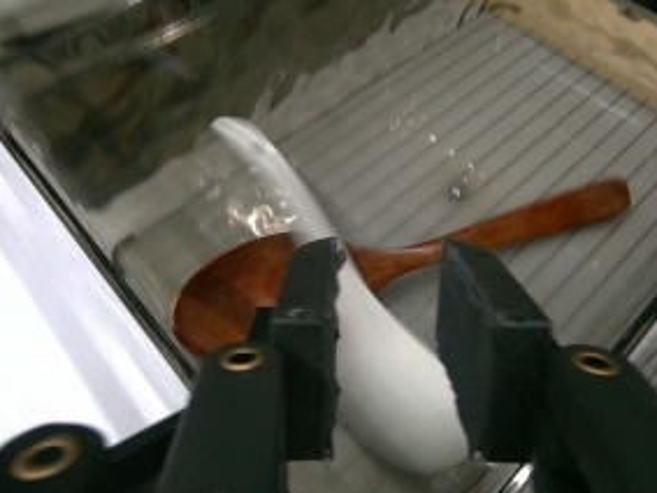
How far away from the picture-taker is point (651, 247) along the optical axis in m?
0.200

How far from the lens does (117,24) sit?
162mm

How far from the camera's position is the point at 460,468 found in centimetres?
15.9

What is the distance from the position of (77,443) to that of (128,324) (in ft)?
0.437

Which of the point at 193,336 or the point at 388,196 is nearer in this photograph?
the point at 193,336

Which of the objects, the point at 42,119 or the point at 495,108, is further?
the point at 495,108

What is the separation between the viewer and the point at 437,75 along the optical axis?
25.4 cm

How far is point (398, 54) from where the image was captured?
0.252 m

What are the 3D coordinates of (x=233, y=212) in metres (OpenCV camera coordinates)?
(-0.039, -0.014, 0.211)

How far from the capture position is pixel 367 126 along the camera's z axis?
9.29 inches

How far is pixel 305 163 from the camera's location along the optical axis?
8.84 inches

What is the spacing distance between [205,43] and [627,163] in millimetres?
188

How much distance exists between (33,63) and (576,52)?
248 millimetres

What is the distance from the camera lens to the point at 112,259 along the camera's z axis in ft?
0.659

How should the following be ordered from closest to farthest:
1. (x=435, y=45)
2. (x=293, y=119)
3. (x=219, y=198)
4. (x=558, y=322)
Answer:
(x=558, y=322)
(x=219, y=198)
(x=293, y=119)
(x=435, y=45)

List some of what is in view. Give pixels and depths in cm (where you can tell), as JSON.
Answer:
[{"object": "white spoon", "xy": [358, 312]}, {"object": "wooden spoon", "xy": [428, 247], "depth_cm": 18.8}]

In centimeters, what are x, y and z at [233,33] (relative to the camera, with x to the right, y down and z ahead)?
(-3.6, -8.0, 18.9)

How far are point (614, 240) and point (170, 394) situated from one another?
0.591ft
